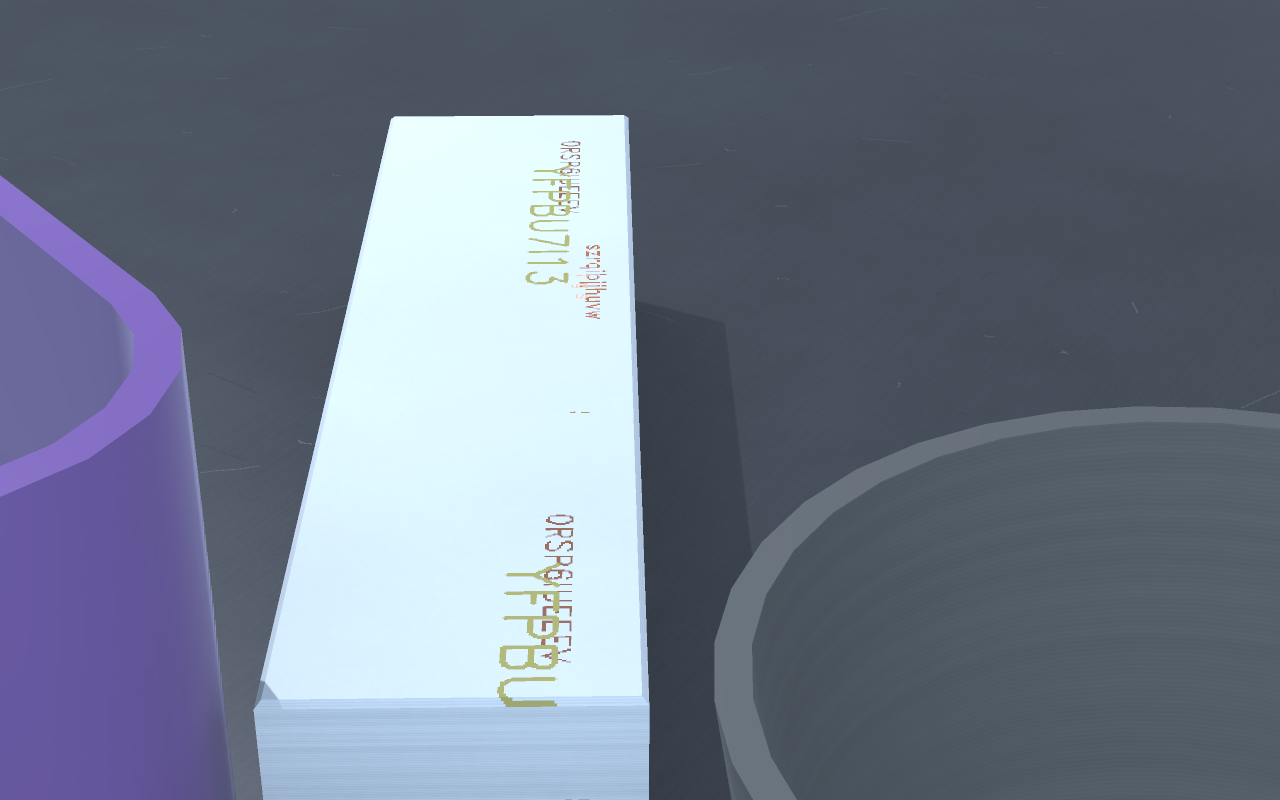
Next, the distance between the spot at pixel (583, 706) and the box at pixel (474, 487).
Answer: Approximately 4.9 cm.
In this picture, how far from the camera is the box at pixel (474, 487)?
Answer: Approximately 28.1 cm.
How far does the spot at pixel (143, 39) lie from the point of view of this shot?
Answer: Approximately 55.4 cm.
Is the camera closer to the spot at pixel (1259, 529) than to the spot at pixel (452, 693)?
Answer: Yes.
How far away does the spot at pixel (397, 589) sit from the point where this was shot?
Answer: Approximately 26.0 cm.
